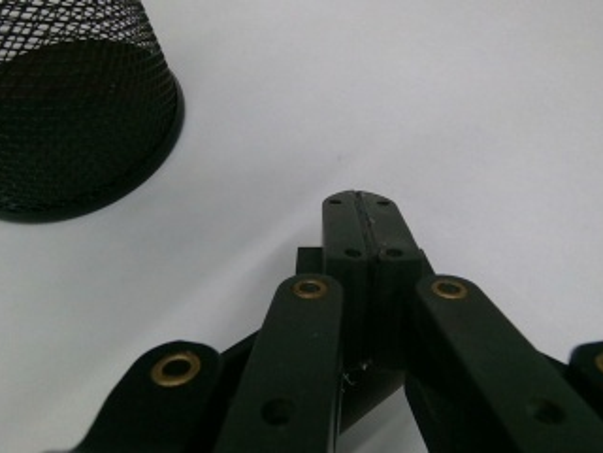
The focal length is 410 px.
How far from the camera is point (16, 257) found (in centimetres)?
12.9

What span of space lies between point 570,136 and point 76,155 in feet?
0.536

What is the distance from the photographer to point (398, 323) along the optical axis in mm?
77

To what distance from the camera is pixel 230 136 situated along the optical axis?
148mm

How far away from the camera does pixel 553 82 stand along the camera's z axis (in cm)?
15.4

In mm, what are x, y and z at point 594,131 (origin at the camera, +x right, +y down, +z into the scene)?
(107, -35, 141)

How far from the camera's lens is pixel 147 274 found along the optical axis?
0.124 metres

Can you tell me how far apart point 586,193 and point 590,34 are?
0.085 metres

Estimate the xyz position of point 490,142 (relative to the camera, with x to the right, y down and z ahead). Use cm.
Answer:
(6.7, -3.0, 14.1)

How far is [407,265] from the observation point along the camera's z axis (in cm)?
7.4

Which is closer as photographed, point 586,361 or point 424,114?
point 586,361

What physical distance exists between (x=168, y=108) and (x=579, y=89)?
15.4 cm

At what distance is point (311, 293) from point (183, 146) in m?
0.099

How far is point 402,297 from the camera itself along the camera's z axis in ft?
0.247

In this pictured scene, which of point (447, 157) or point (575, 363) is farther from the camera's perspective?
point (447, 157)

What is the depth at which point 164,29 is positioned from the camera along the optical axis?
179 millimetres

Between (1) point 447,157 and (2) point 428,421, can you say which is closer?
(2) point 428,421
